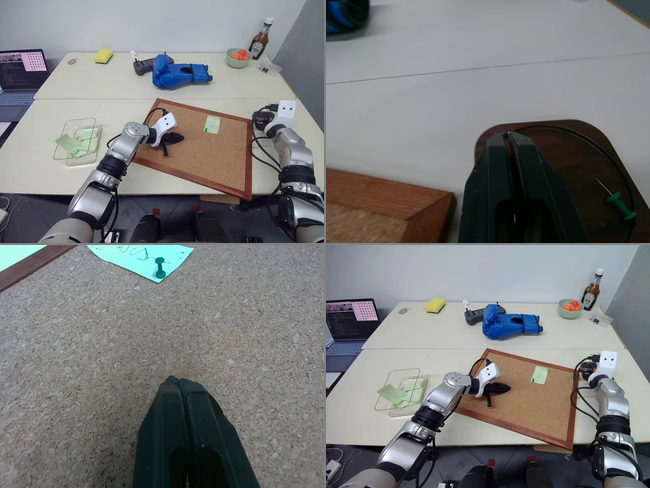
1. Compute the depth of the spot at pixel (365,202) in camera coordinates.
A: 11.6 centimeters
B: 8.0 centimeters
A
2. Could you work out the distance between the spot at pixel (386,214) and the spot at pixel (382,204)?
0.7 centimeters
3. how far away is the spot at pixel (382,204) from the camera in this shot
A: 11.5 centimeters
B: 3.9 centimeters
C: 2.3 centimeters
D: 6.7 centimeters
A
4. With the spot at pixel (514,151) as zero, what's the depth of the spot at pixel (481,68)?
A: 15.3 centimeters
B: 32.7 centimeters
A
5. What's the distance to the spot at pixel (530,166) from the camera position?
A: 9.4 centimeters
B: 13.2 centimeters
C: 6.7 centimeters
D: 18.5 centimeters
C
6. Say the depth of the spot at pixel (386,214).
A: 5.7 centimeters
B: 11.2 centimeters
B
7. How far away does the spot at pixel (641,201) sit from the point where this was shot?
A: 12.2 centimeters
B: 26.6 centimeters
A
